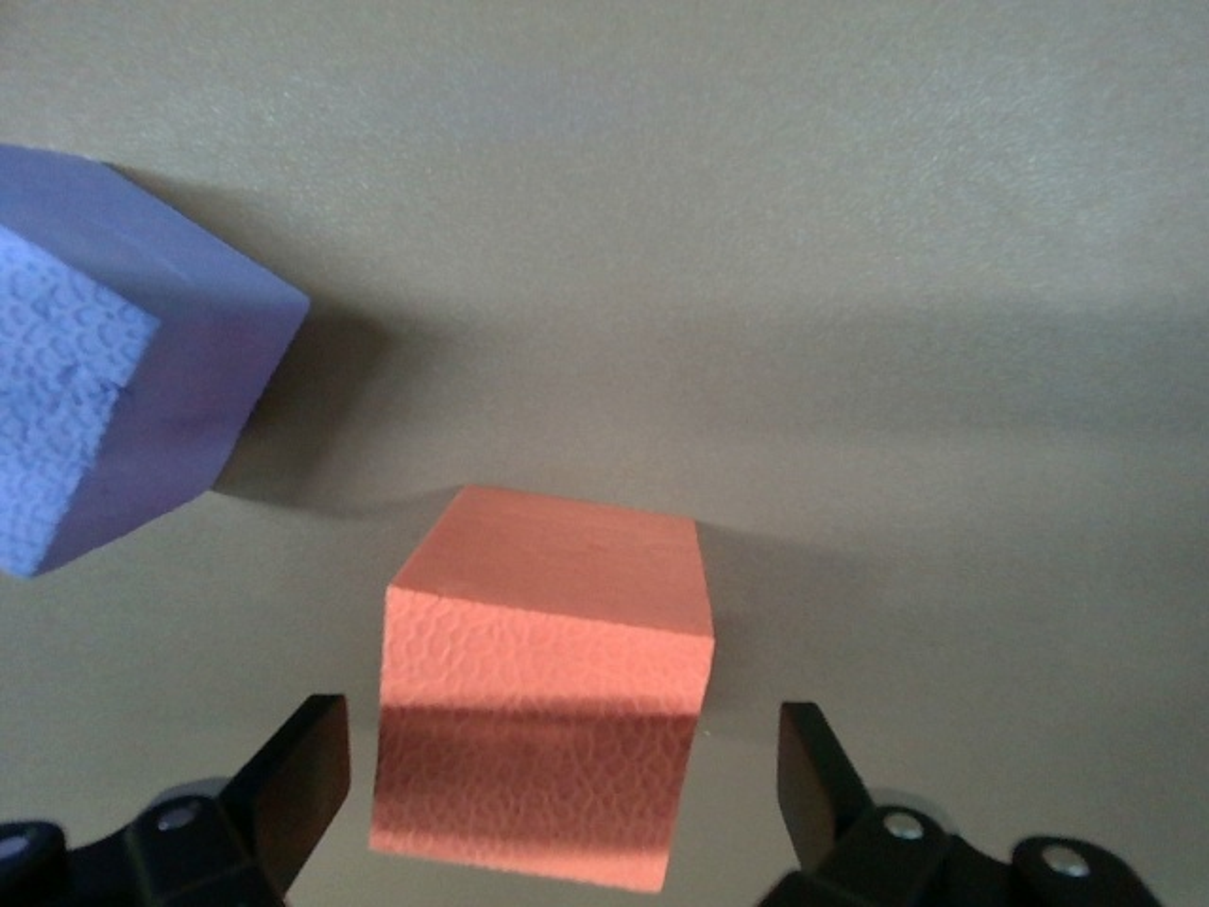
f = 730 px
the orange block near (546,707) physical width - 0.058 meters
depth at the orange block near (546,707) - 0.132 meters
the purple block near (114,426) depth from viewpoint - 0.126 meters
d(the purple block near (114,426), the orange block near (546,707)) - 0.091 meters
